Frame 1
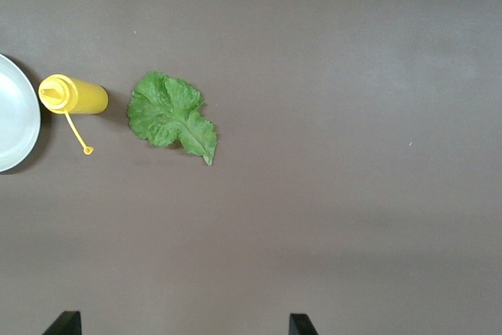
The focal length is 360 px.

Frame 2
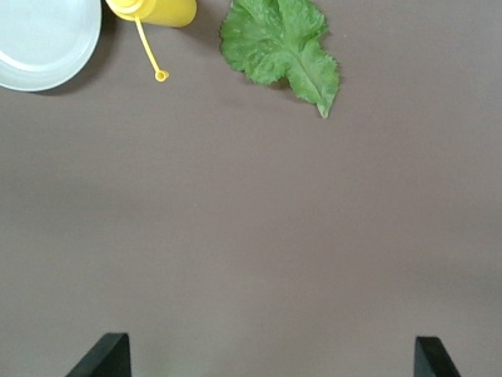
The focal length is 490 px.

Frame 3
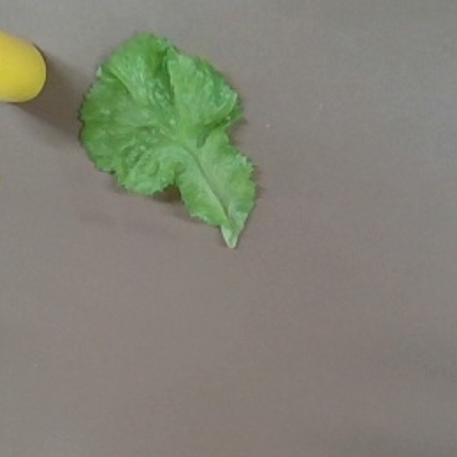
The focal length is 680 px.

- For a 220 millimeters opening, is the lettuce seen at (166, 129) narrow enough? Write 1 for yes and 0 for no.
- 1
